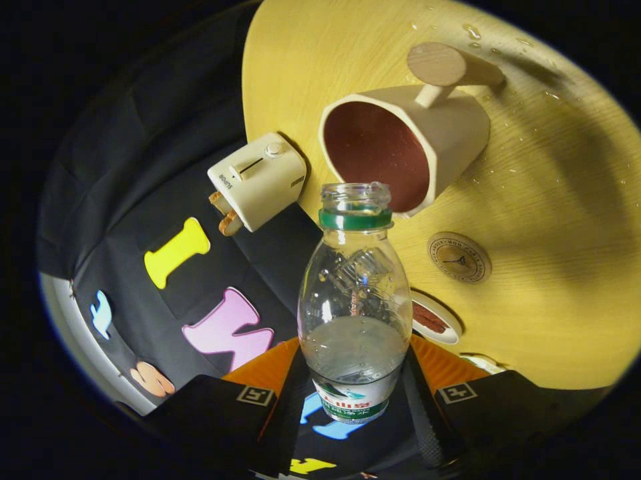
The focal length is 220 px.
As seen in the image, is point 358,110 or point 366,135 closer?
point 358,110

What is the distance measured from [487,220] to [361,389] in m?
0.195

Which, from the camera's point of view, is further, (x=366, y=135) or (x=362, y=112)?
(x=366, y=135)

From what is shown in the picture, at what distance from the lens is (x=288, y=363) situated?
0.101 metres

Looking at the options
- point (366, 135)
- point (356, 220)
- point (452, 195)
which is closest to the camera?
point (356, 220)

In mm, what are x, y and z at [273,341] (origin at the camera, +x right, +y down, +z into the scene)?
(-147, 328, 554)

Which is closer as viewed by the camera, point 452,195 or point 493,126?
point 493,126

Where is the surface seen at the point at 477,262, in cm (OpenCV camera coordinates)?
(18.1, 2.9, 20.7)

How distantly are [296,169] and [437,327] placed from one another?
1.367 feet

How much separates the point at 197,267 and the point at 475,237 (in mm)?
725

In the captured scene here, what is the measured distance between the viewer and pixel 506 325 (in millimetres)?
222

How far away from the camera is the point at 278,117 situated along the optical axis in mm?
329

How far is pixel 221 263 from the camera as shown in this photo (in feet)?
2.063

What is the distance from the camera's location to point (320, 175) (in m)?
0.381

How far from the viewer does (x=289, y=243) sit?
2.097 feet

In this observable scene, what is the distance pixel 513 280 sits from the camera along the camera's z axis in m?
0.173

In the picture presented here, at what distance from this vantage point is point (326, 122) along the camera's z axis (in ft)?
0.327

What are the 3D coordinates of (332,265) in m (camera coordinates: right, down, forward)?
(0.005, 0.012, 0.092)

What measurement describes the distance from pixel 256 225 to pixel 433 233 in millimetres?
335

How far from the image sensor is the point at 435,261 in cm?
27.2

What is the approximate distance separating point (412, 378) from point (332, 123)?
15.6 cm

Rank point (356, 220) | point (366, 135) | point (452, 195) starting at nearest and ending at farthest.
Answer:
point (356, 220), point (366, 135), point (452, 195)

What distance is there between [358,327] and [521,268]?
0.202m
